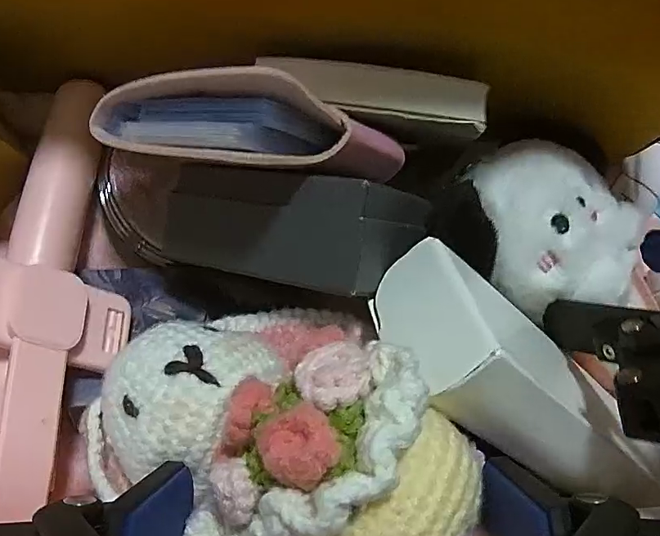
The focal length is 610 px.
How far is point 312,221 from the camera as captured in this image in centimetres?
17.9

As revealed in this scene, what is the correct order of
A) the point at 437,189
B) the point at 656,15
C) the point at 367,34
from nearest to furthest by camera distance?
1. the point at 656,15
2. the point at 367,34
3. the point at 437,189

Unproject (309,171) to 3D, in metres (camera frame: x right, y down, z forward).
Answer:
(-0.006, -0.029, 0.180)

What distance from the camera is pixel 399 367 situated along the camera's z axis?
13.2 centimetres

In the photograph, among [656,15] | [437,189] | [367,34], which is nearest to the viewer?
[656,15]

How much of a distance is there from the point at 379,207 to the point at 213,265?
0.185 feet

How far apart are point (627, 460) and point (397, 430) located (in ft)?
0.297

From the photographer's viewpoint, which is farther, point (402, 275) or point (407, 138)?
point (407, 138)

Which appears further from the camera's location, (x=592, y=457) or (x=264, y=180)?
(x=264, y=180)

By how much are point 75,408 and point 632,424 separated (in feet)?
0.556

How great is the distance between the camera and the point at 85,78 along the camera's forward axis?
0.223 meters

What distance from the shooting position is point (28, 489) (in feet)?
0.500

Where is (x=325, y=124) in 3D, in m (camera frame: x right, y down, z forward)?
(-0.001, -0.041, 0.170)

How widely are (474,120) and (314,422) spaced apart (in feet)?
0.406

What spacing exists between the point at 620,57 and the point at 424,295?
10.8 cm

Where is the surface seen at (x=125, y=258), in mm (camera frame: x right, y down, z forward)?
(-78, -5, 224)

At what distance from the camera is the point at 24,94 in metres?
0.231

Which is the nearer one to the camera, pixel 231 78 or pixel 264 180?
pixel 231 78

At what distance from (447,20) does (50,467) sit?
0.590 feet

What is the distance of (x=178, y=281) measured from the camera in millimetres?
216

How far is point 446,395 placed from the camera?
14.0 cm

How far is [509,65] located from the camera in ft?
0.649

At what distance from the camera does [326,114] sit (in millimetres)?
166
